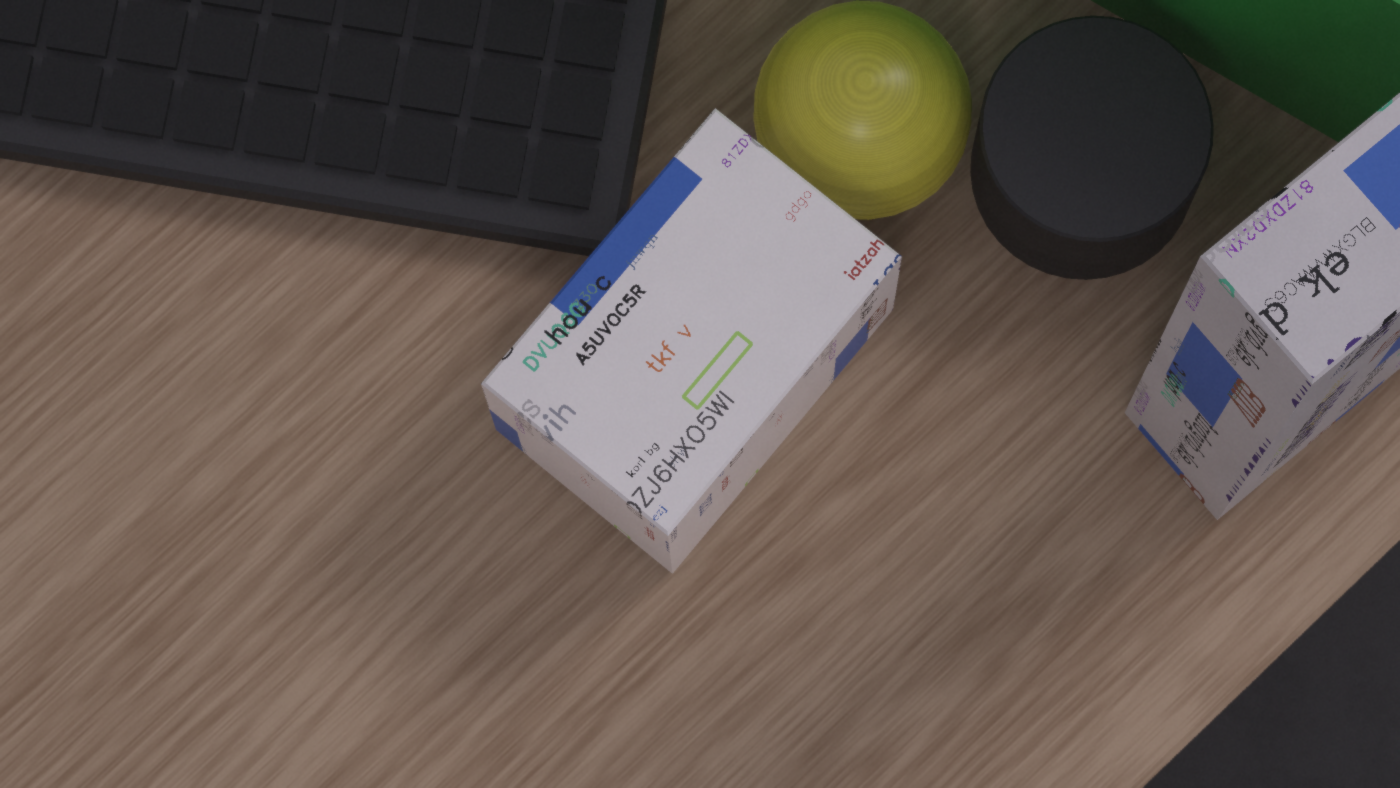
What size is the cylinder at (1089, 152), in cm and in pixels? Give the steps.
Actual size ≈ 7.1 cm
Opposite edges: (1059, 276), (1123, 19)
Size in the image = √((1123 - 1059)² + (276 - 19)²) = 265 px
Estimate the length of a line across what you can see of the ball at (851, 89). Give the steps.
Actual size ≈ 5.5 cm
Opposite edges: (784, 36), (953, 170)
Size in the image = √((953 - 784)² + (170 - 36)²) = 216 px
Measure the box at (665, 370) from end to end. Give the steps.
Actual size ≈ 10.2 cm
Opposite edges: (568, 488), (817, 190)
Size in the image = √((817 - 568)² + (488 - 190)²) = 388 px
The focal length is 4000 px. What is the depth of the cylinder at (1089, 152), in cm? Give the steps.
Distance = focal length × actual size / size in the image = 4000 × 7.1 / 265 = 107.2 cm
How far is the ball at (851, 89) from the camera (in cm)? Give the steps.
Distance = focal length × actual size / size in the image = 4000 × 5.5 / 216 = 101.9 cm
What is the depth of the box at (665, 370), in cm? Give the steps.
Distance = focal length × actual size / size in the image = 4000 × 10.2 / 388 = 105.2 cm
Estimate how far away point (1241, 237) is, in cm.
87.3
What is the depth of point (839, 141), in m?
1.011
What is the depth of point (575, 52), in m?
1.052
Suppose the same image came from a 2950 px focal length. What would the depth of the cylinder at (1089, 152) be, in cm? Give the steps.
Distance = focal length × actual size / size in the image = 2950 × 7.1 / 265 = 79.0 cm
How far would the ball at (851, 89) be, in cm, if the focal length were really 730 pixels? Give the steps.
Distance = focal length × actual size / size in the image = 730 × 5.5 / 216 = 18.6 cm
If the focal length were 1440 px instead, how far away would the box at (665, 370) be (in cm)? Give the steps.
Distance = focal length × actual size / size in the image = 1440 × 10.2 / 388 = 37.9 cm
